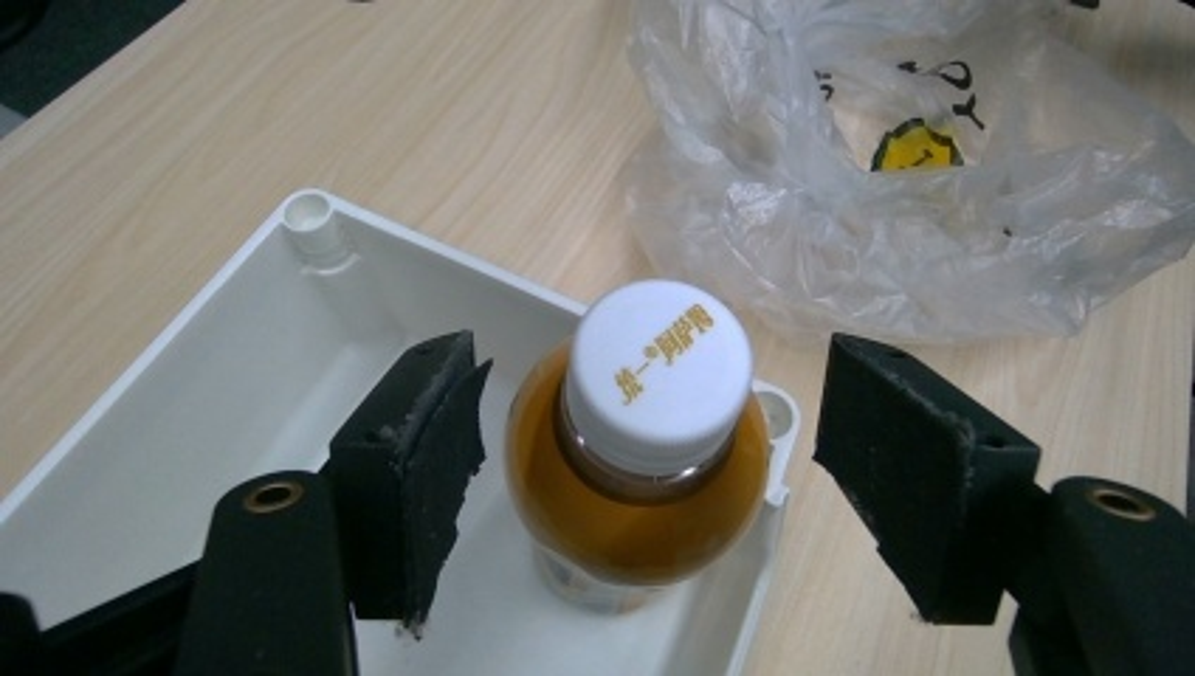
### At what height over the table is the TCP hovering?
15.3 cm

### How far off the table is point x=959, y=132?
2.6 cm

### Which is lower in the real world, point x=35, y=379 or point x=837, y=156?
point x=35, y=379

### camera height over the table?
25.7 cm

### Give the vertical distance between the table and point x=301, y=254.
6.6 cm

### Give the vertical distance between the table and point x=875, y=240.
5.5 cm

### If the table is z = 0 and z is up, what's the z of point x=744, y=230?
6.0 cm

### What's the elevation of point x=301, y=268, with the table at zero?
5.8 cm

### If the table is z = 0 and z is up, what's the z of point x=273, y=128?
0.0 cm

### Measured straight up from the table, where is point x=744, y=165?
4.6 cm

